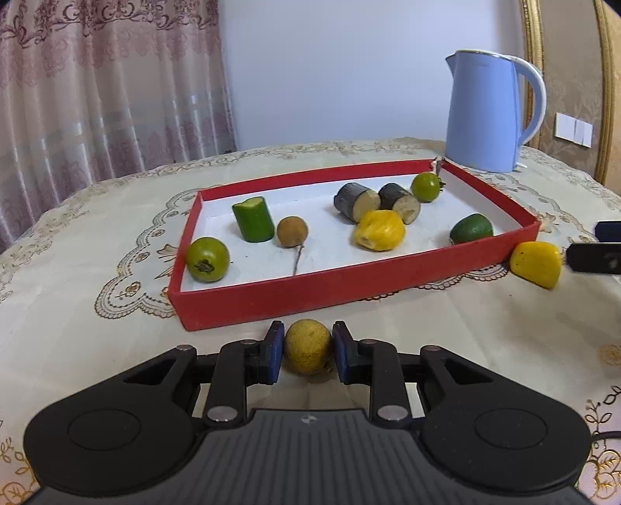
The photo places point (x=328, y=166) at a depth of 18.3 in.
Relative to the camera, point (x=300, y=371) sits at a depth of 5.4 in.
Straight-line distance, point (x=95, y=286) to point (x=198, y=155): 42.4 in.
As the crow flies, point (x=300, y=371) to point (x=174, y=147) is 45.3 in.
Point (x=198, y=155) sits 45.5 in from the camera.
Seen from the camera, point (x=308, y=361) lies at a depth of 5.1 in.
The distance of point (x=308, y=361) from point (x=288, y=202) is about 9.3 in.
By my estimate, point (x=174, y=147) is 40.2 in from the camera.
